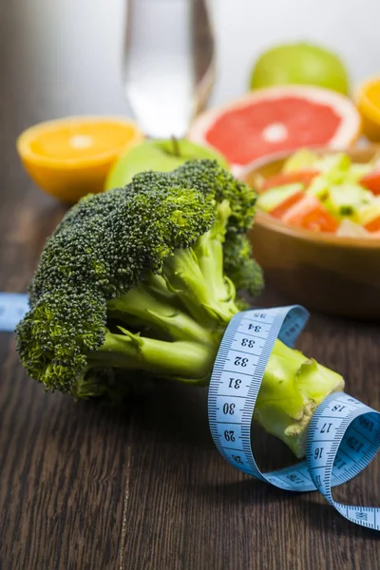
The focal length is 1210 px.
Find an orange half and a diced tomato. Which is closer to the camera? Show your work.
Orange half: pixel (75, 153), depth ≈ 79.5 cm
Diced tomato: pixel (289, 179), depth ≈ 66.9 cm
Depths: 66.9 < 79.5
Closer to the camera: diced tomato
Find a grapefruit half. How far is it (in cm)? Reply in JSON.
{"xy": [277, 123], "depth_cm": 82.5}
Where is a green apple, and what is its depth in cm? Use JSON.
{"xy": [157, 159], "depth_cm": 67.8}
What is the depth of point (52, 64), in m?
1.018
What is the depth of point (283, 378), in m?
0.546
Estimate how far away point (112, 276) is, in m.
0.543
